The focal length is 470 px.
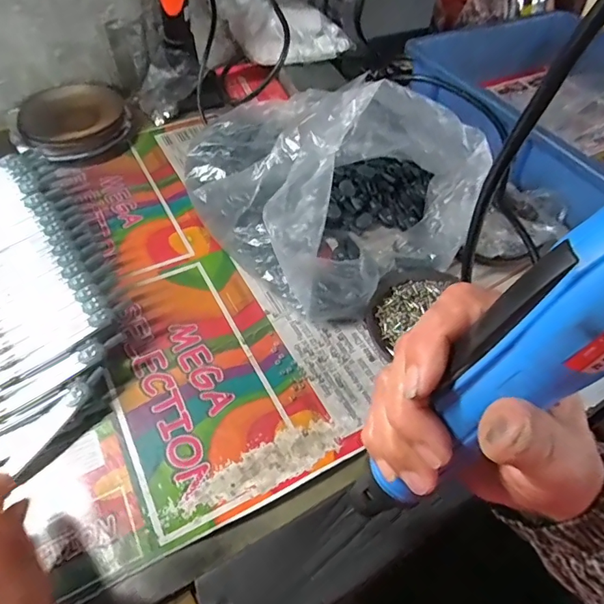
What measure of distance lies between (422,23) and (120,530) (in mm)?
768

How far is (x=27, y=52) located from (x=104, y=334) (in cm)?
41.1

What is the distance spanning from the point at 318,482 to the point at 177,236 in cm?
27.6

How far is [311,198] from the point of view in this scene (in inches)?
15.62

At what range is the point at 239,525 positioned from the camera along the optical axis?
0.293 m

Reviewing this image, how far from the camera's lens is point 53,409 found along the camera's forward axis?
330 mm

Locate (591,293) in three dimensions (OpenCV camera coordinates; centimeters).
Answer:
(7.7, -0.2, 12.4)

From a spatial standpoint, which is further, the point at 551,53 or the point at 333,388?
the point at 551,53

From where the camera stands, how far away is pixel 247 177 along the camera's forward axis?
0.431m

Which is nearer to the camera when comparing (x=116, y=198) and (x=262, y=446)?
(x=262, y=446)

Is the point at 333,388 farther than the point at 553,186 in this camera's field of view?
No

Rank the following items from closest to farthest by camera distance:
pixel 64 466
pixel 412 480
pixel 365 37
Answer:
pixel 412 480 → pixel 64 466 → pixel 365 37

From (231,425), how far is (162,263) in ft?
0.587

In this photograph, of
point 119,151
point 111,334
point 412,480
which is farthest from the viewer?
point 119,151

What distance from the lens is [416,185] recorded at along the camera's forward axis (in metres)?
0.501

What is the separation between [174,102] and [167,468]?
0.471 metres

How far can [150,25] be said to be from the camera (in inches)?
23.39

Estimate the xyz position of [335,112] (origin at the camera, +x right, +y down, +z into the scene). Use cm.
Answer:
(2.7, -15.1, 37.1)

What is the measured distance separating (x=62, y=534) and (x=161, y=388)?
111 mm

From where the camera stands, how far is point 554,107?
0.620 meters

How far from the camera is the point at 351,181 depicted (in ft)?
1.614

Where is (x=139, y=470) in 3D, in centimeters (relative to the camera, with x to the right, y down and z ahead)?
(-11.0, 11.4, 31.5)

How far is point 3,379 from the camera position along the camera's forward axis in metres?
0.331
